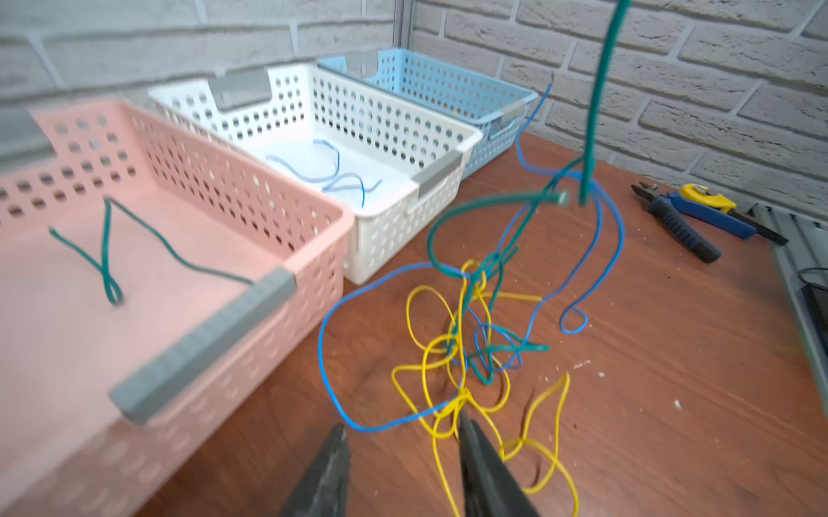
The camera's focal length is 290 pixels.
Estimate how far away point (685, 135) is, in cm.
47.2
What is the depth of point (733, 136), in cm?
44.2
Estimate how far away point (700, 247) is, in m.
0.34
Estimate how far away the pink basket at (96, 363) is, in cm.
20.8
